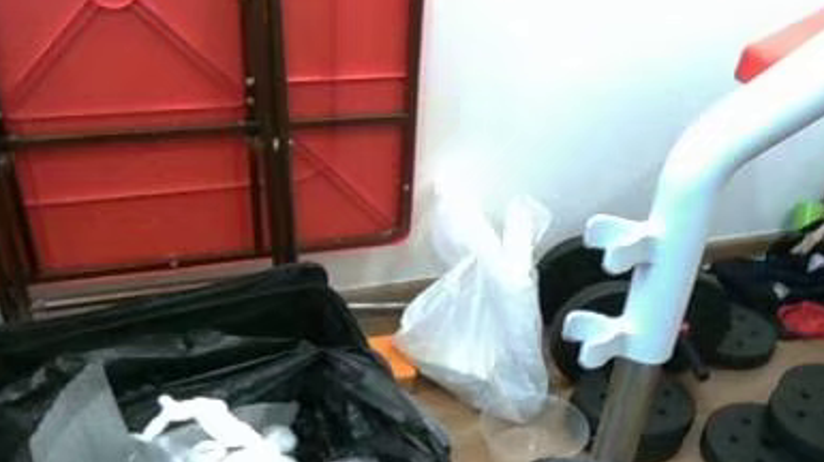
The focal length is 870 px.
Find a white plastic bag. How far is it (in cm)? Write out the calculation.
Pixel: (471, 328)
Endpoints: (467, 402), (488, 221)
Apparent size = sqrt((488 - 467)^2 + (402 - 221)^2) = 182 px
Real size ≈ 29.4 cm
Depth = focal length * real size / apparent size = 870 * 29.4 / 182 = 140.5 cm
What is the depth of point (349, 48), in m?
1.259
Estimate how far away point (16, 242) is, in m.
1.186
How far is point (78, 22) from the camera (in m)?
1.106
